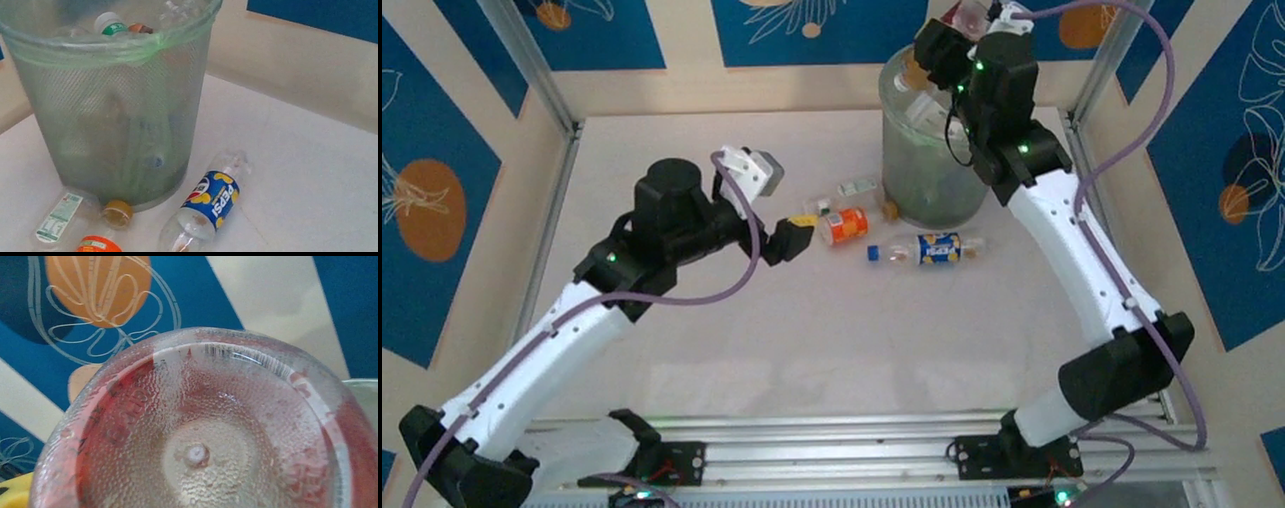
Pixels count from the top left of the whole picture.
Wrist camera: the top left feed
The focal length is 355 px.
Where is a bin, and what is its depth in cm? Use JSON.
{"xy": [116, 108], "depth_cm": 37.2}
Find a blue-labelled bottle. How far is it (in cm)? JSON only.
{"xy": [207, 207], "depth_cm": 45.0}
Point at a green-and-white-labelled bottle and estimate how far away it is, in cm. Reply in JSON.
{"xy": [58, 217], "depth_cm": 44.5}
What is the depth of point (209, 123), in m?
0.662
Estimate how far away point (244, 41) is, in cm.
76.4
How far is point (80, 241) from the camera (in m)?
0.443
